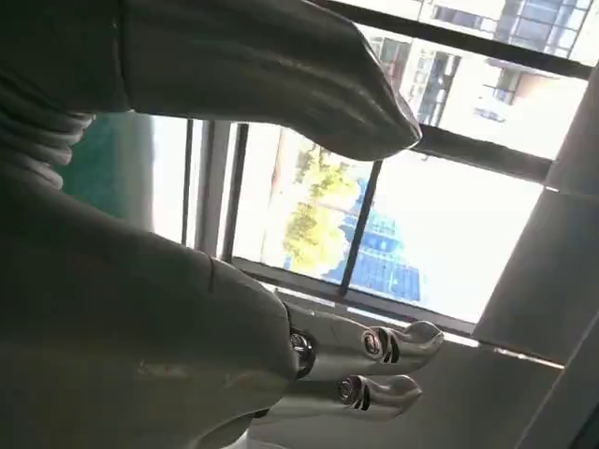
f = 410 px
<question>How far is the spot at (577,163) from where the picture was taken?
[a] 4.9 ft [b] 7.5 ft [c] 11.4 ft</question>
<answer>b</answer>
<question>How far is the spot at (430,198) from me, looking through this camera?
[a] 6.0 ft [b] 9.1 ft</question>
<answer>b</answer>
<question>What's the straight distance from the spot at (467,311) over to the spot at (430,198)?
[a] 4.9 ft [b] 3.1 ft [c] 7.5 ft [d] 11.7 ft</question>
<answer>b</answer>
<question>Say the depth of the spot at (467,311).
[a] 6.2 ft [b] 9.8 ft</question>
<answer>b</answer>
<question>Q: distance between the spot at (577,163) and the spot at (470,324)?
[a] 6.9 ft [b] 3.0 ft [c] 10.6 ft [d] 4.5 ft</question>
<answer>d</answer>
<question>I'd like the distance from the camera to the spot at (470,324).
[a] 9.8 ft [b] 5.8 ft</question>
<answer>a</answer>
<question>How far does the spot at (576,103) lie from the point of view of this shot?
[a] 28.8 ft [b] 7.6 ft [c] 14.8 ft</question>
<answer>b</answer>
<question>How far is the spot at (521,372) from where the picture was taken?
[a] 9.4 ft [b] 4.4 ft [c] 13.7 ft [d] 6.4 ft</question>
<answer>a</answer>
